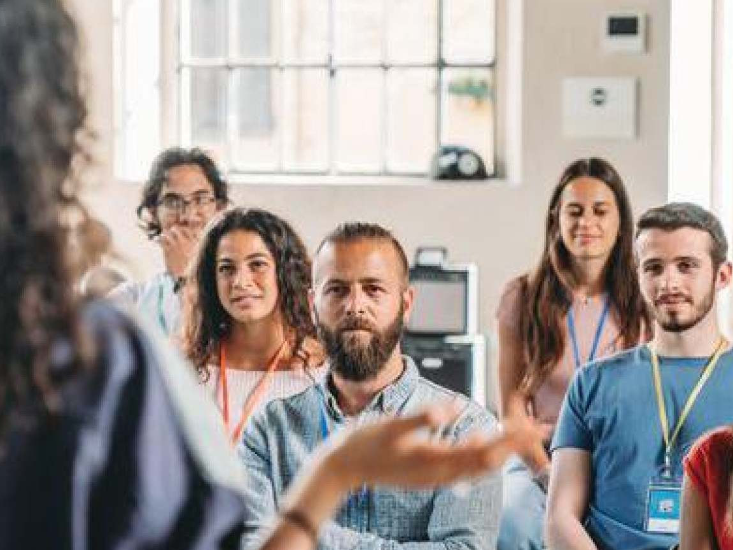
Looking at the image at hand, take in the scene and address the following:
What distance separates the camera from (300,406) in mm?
3318

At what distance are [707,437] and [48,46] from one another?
6.88 feet

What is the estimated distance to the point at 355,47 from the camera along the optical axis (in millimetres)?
8459

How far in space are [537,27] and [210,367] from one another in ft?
13.8

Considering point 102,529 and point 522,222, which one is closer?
point 102,529

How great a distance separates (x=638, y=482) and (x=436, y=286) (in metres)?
3.55

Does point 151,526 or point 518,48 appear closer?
point 151,526

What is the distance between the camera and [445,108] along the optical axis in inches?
332

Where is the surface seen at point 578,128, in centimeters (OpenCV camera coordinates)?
(91, -63, 798)

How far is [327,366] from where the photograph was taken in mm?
3832

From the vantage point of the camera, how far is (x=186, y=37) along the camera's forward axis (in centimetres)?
858

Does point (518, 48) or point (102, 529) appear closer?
point (102, 529)

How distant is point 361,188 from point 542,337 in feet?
11.2

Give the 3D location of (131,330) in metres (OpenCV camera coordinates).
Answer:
(-0.17, 0.04, 1.33)

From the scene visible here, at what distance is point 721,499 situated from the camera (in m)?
3.11

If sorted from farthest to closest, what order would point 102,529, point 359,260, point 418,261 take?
1. point 418,261
2. point 359,260
3. point 102,529

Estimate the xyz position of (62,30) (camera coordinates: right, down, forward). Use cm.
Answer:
(-22, -18, 131)

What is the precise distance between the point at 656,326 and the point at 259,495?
1187mm

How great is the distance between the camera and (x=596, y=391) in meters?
3.92

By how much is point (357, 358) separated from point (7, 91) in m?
2.09

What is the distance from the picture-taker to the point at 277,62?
28.0 feet

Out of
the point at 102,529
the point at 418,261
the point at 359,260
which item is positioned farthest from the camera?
the point at 418,261

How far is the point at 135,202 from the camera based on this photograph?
8280mm
